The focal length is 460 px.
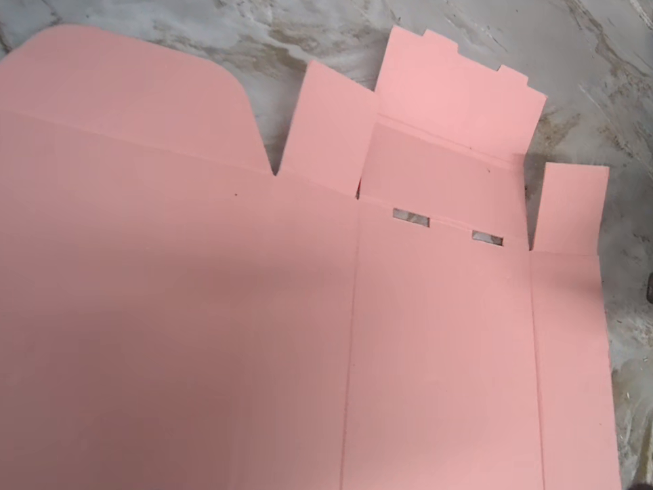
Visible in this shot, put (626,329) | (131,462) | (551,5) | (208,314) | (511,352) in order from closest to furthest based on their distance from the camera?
(131,462), (208,314), (511,352), (626,329), (551,5)

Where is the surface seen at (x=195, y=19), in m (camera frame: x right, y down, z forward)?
(-0.053, -0.089, 0.207)

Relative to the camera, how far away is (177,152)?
0.187 metres

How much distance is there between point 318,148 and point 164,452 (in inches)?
4.73

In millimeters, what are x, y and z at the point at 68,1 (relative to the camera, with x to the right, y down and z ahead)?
(-94, -85, 192)

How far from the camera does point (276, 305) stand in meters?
0.182

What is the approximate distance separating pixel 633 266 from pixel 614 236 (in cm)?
2.2

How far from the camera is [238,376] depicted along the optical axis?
0.558ft

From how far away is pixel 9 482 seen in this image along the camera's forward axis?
0.143 metres

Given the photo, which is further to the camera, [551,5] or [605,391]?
[551,5]

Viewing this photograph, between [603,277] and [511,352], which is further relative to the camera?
[603,277]

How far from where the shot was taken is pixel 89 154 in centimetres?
17.7

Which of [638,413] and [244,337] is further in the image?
[638,413]

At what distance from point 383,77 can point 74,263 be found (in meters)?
0.146

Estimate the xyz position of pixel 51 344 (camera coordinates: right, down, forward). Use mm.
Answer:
(-84, 29, 156)

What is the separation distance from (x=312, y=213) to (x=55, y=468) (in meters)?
0.116

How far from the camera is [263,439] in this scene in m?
0.167

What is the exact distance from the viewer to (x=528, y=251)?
0.234 metres

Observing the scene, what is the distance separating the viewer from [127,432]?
155mm

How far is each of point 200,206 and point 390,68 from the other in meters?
0.107

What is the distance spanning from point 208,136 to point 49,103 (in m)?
0.052

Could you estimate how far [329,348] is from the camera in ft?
0.604

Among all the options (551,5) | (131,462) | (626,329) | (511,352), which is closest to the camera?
(131,462)
